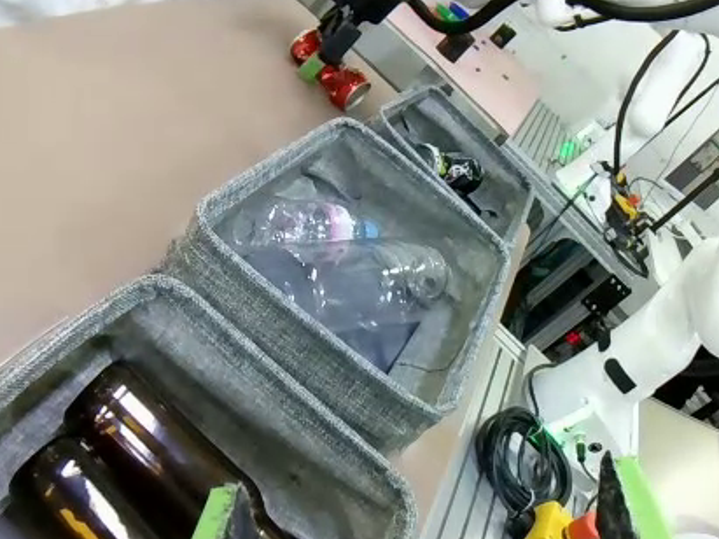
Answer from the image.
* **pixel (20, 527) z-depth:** 0.282 m
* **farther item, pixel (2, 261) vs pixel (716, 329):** pixel (716, 329)
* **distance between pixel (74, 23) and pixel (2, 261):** 0.342 m
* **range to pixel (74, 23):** 0.600 m
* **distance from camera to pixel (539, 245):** 2.031 m
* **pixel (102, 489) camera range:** 0.281 m
